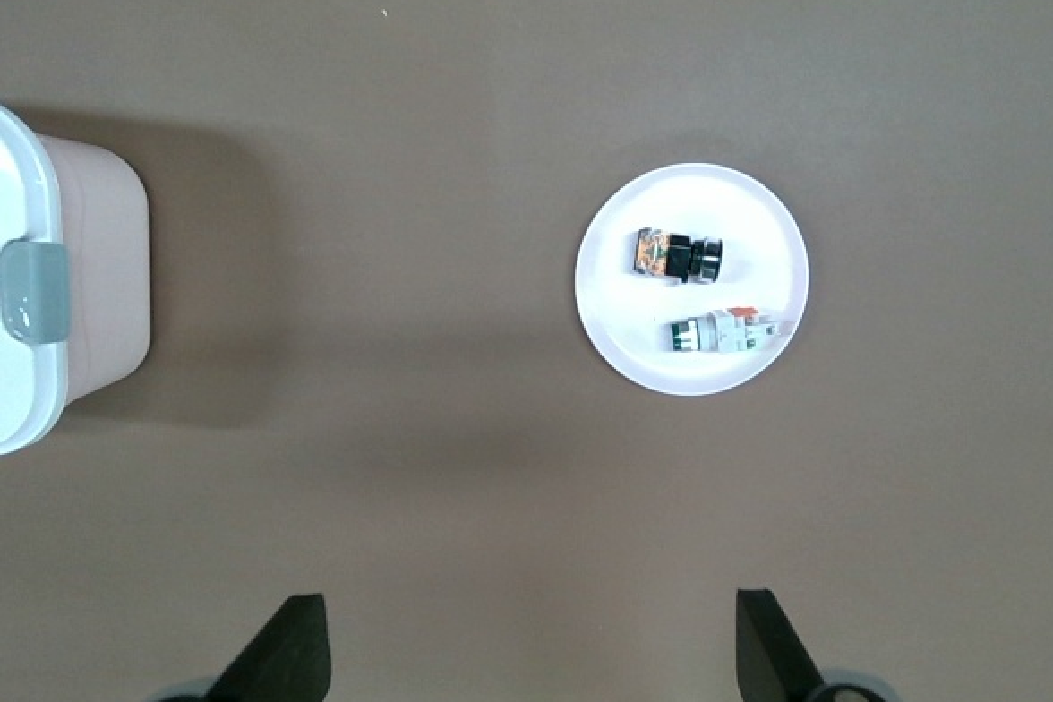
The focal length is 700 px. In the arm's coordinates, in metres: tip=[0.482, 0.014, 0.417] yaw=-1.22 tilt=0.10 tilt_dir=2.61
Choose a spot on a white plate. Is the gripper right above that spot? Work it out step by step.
White plate: at (627, 308)
Where the gripper would land: (598, 335)
Gap right in the picture ≈ 0.023 m
Gap up in the picture ≈ 0.020 m
Picture right, in the arm's axes = (cos(yaw), sin(yaw)) = (cos(-1.22), sin(-1.22)) = (0.344, -0.939)
Picture up, in the arm's axes = (-sin(yaw), cos(yaw)) = (0.939, 0.344)
Move = gap right · picture right + gap up · picture up = 0.023 · (0.344, -0.939) + 0.020 · (0.939, 0.344) = (0.027, -0.015) m
Goal = tip + move = (0.482, 0.014) + (0.027, -0.015) = (0.509, -0.001) m
Length of the move = √(0.027² + (-0.015)²) = 0.031 m
Lined up (within 0.02 m)? 0.031 ≥ 0.02, so no
